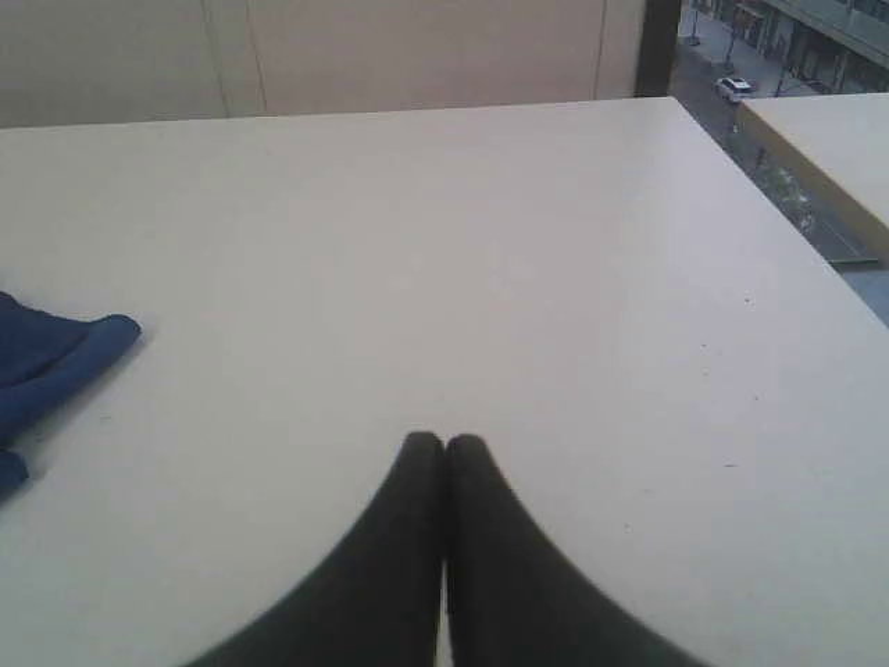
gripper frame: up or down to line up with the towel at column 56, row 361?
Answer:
down
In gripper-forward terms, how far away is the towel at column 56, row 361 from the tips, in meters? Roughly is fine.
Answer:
~0.25 meters
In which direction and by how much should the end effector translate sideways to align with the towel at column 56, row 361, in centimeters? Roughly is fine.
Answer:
left by 21 centimeters
